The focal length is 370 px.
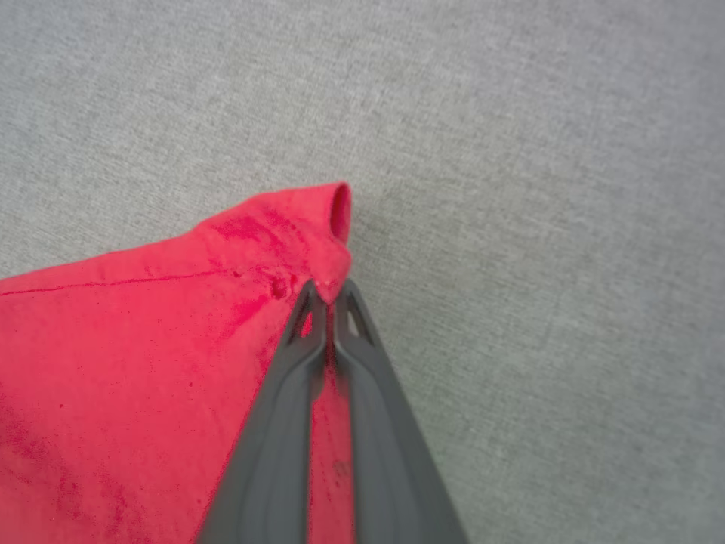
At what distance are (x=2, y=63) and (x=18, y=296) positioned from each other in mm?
113

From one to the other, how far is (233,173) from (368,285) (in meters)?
0.070

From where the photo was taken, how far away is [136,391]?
0.455 ft

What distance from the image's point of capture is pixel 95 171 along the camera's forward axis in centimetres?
14.5

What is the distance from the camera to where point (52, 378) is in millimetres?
139

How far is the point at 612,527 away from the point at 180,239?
0.194 m

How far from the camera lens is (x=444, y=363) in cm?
13.9

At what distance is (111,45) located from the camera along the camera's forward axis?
0.492 ft

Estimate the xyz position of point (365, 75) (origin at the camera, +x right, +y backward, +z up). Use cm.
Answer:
(0.1, -14.8, 7.9)

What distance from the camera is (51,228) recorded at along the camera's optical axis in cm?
14.4

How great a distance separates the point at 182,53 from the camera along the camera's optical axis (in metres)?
0.149

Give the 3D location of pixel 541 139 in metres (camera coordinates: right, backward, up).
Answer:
(0.068, -0.146, 0.051)

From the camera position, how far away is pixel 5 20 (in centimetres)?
15.2

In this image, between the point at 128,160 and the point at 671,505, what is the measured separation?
249mm

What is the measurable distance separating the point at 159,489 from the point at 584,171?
8.03 inches

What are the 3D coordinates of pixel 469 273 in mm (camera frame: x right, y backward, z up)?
(39, -141, 0)

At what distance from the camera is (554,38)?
151 millimetres

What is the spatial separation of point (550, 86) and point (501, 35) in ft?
0.094
